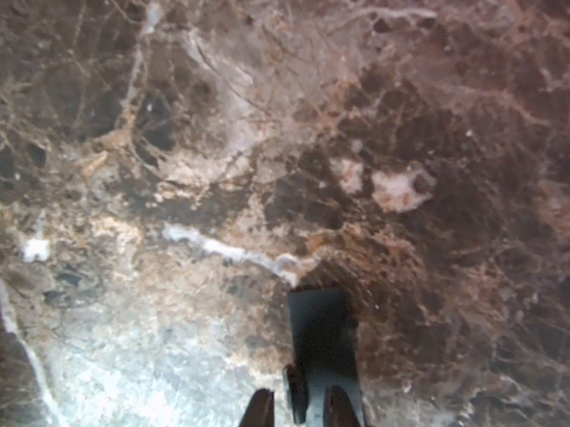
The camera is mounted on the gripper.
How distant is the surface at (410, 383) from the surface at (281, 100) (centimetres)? 8.6 centimetres
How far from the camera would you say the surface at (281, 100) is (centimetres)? 10.2 centimetres
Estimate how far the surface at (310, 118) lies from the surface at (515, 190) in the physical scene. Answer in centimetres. 6.0 centimetres
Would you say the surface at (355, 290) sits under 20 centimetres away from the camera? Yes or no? yes
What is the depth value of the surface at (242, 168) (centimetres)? 10.6 centimetres
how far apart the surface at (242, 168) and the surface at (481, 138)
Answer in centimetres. 6.7 centimetres
